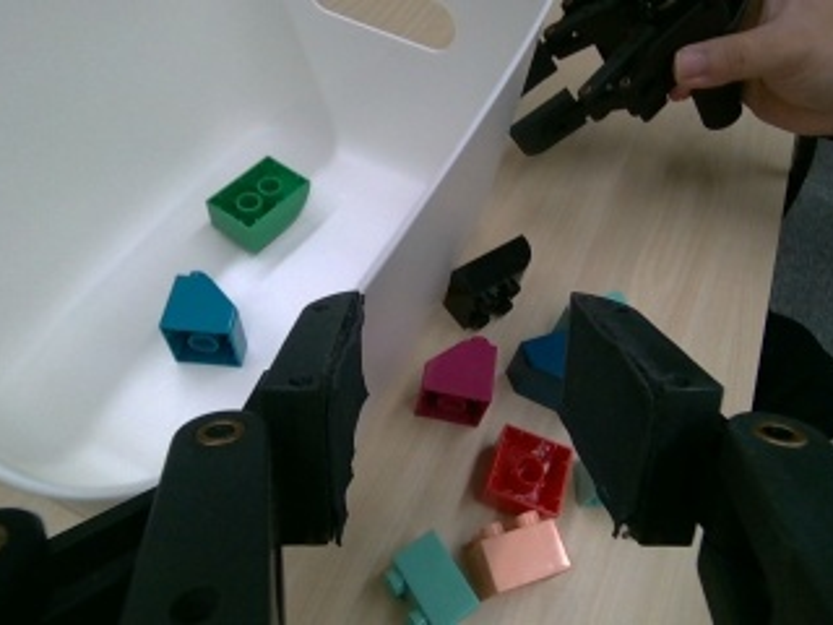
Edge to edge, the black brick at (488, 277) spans 0.05m.
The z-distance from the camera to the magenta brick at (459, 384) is 0.25m.
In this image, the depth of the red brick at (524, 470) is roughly 0.25m.
